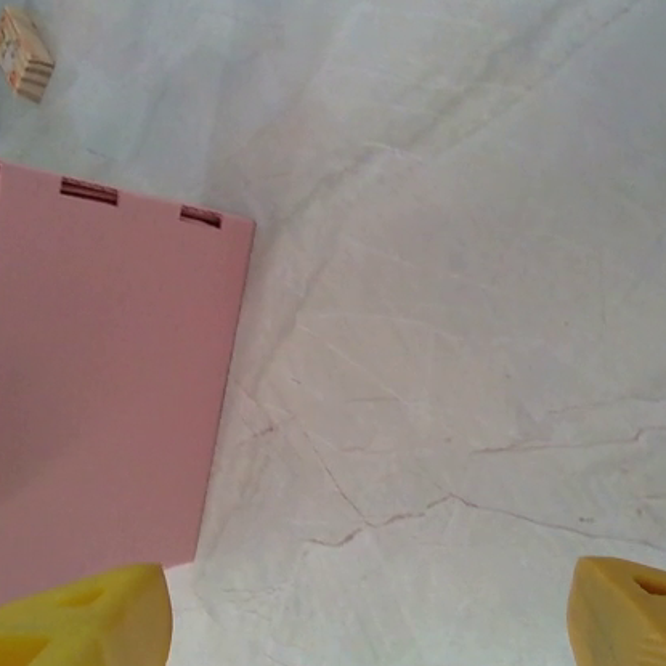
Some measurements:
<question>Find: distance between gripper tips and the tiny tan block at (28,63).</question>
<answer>About 393mm.</answer>
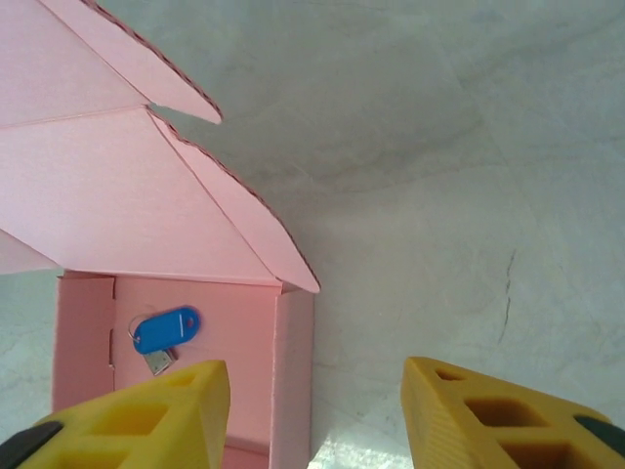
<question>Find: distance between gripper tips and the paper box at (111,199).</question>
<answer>About 107mm.</answer>
